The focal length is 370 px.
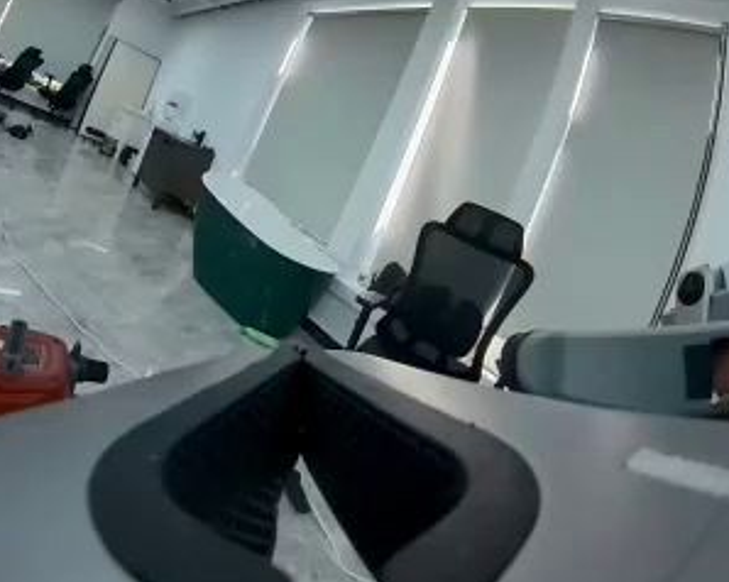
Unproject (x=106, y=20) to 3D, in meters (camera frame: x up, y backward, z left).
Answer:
(3.848, -3.605, 3.842)

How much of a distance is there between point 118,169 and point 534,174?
474.5cm

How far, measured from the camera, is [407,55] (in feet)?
7.97

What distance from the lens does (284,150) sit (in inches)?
122.73

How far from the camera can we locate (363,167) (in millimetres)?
2464

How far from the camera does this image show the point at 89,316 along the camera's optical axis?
1383 mm

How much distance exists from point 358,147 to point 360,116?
27.2 cm

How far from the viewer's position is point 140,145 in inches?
175.27

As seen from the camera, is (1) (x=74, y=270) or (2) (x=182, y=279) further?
(2) (x=182, y=279)

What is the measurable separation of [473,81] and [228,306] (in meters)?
2.14

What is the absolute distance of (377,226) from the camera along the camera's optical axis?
250.4 cm

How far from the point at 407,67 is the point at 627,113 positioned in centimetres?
145.5

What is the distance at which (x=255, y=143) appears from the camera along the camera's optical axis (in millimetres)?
3338

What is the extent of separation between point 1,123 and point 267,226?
3811 millimetres

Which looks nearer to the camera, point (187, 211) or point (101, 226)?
point (101, 226)

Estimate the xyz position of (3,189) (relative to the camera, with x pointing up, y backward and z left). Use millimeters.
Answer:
(516, -1731, 2438)

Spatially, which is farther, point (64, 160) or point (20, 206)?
point (64, 160)

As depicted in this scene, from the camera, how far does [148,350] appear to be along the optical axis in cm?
144.5

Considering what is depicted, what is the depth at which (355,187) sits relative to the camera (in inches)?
98.19

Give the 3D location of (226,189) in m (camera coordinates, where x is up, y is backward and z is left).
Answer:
(0.697, -2.431, 0.985)

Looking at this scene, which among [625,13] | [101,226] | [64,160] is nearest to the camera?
[625,13]

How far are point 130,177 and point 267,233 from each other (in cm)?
309.0

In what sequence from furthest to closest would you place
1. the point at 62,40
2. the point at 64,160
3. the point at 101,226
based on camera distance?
the point at 62,40 > the point at 64,160 > the point at 101,226
